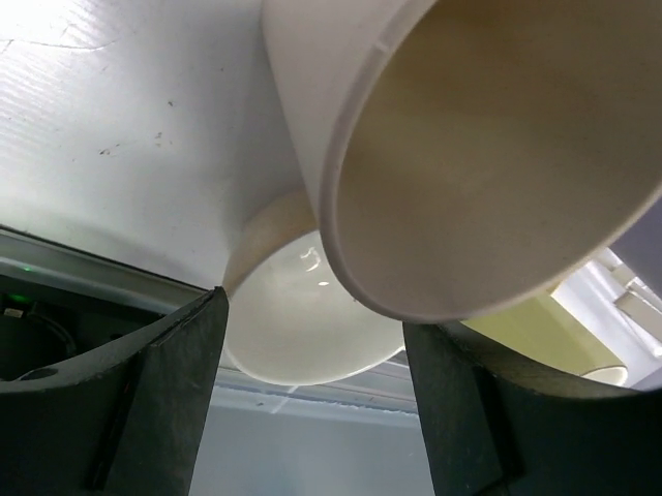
The side of the gripper that the cup at (477,140) is on is the right.
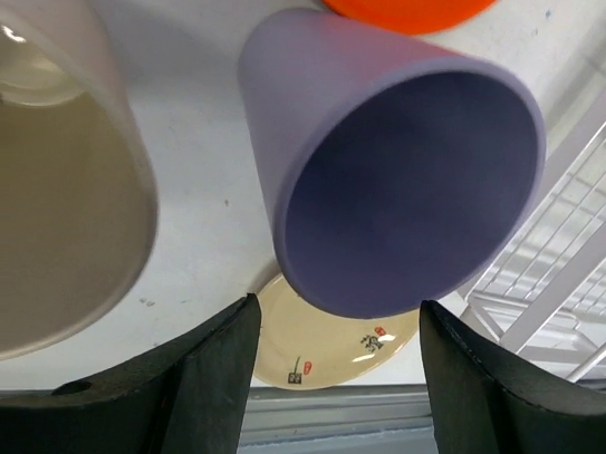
The side of the gripper that the tan cup at (78,190) is on is the left.
